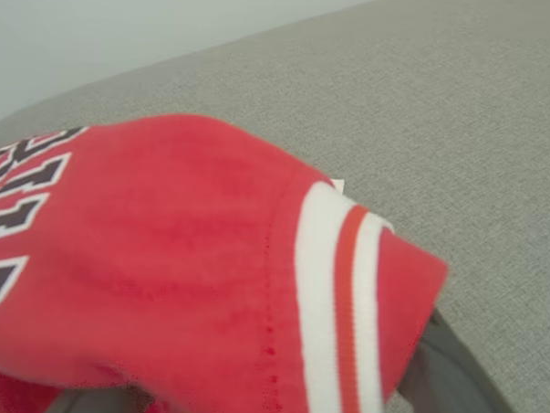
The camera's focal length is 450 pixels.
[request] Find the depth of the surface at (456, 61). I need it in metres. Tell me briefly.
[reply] The camera is separated from the surface at (456, 61) by 0.437 metres.
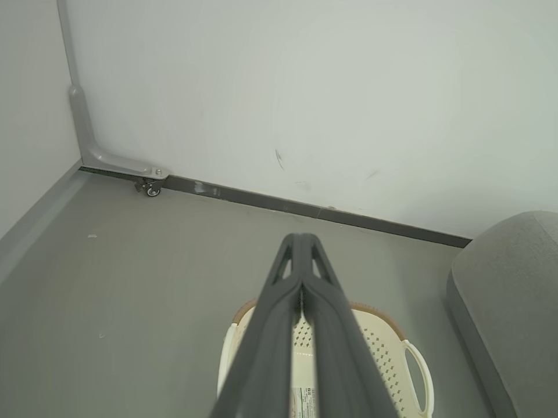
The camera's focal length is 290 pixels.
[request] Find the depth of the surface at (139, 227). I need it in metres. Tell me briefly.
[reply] The camera is separated from the surface at (139, 227) by 0.760 metres.
